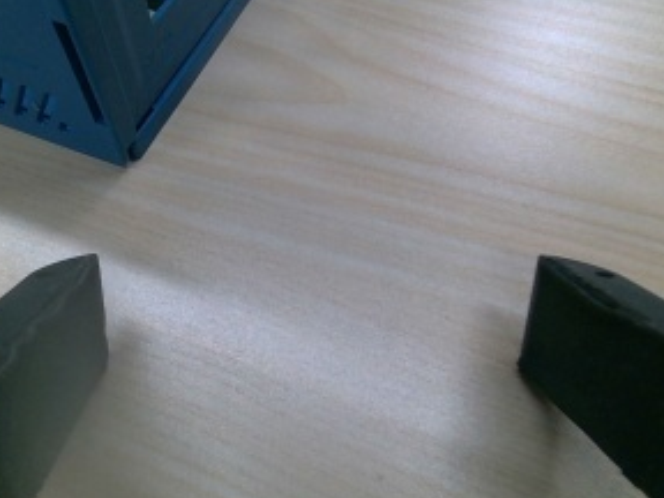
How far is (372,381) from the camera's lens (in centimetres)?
9.9

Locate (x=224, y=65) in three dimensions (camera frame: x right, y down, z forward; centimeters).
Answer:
(-3.0, -5.1, 13.7)

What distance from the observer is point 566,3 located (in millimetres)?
165

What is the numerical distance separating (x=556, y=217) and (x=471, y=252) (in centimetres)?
2.4

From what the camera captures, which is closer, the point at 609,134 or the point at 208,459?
the point at 208,459

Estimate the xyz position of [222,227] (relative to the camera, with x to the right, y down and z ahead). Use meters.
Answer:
(-0.025, -0.005, 0.112)

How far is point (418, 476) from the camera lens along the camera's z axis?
0.302 feet

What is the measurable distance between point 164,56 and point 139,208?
0.119 ft

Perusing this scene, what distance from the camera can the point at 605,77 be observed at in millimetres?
149

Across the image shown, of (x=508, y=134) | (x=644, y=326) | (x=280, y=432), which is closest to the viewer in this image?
(x=644, y=326)

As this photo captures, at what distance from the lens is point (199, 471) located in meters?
0.09

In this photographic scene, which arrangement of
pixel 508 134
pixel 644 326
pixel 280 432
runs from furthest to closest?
1. pixel 508 134
2. pixel 280 432
3. pixel 644 326

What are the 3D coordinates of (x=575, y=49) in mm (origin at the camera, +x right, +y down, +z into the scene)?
(69, -57, 153)

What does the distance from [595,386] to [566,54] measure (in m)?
0.11

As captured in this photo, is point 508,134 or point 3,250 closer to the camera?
point 3,250

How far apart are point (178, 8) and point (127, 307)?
0.226 ft

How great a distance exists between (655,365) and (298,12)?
0.13 meters

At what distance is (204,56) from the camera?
131 millimetres

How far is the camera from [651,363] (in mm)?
69

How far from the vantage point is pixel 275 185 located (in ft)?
0.39

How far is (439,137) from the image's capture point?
13.2cm

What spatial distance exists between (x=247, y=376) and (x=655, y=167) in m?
0.11

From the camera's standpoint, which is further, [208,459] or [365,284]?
[365,284]
